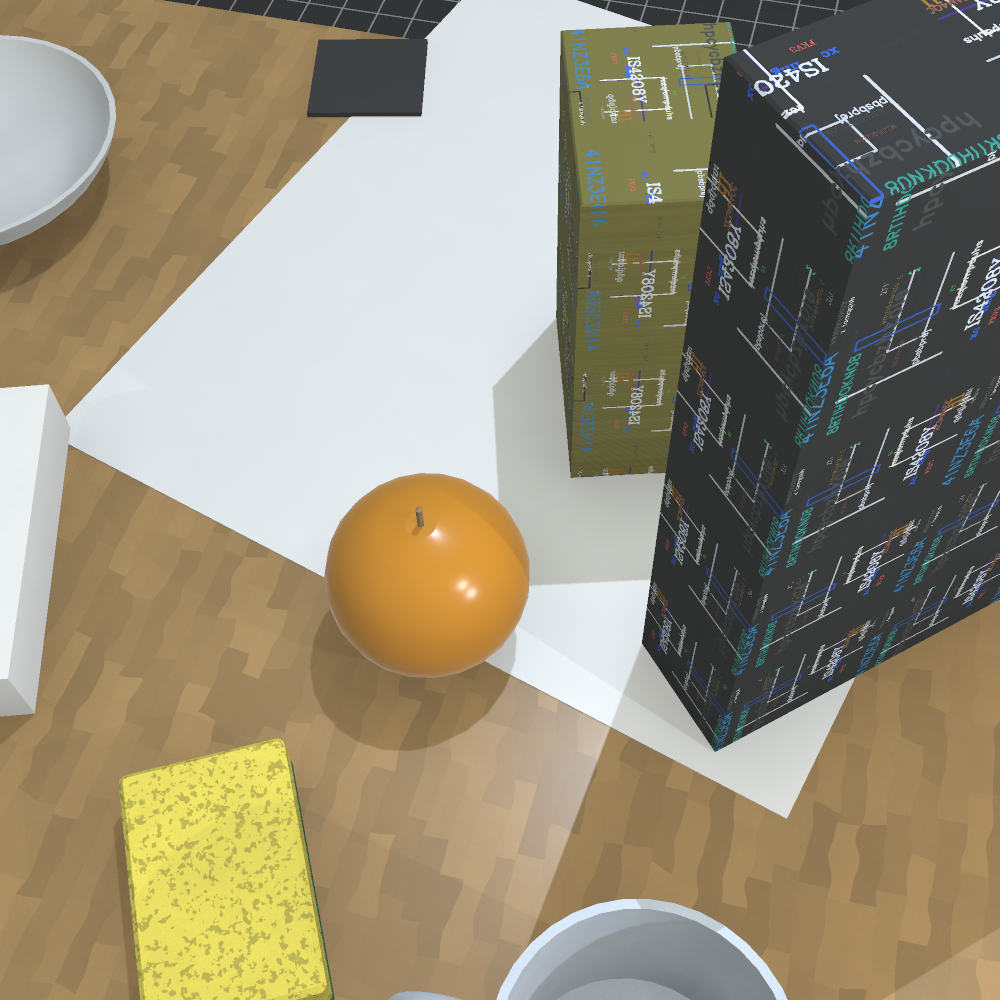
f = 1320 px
distance from camera to the box at pixel (630, 231)? Answer: roughly 46.2cm
Give an estimate of the distance between the tile at pixel (368, 78) and the box at pixel (630, 231). Answer: roughly 33.3cm
How far is the spot at (957, 134) from me, looking through this camera? Answer: roughly 28.3cm
Need the farther of the tile at pixel (368, 78) and the spot at (156, 839) from the camera. Answer: the tile at pixel (368, 78)
Find the depth of the spot at (243, 358). Answer: roughly 63.1cm
depth from camera for the spot at (387, 659) Answer: roughly 49.8cm
